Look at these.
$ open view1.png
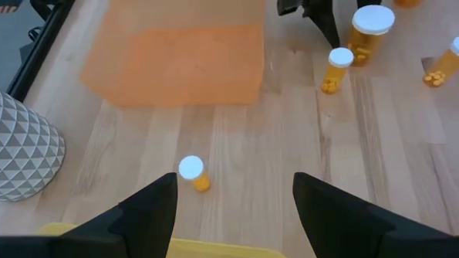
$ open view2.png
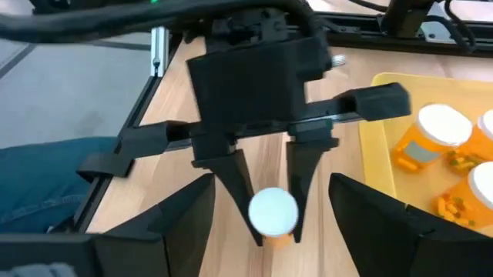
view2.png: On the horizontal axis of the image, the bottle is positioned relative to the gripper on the right.
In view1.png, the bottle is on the right.
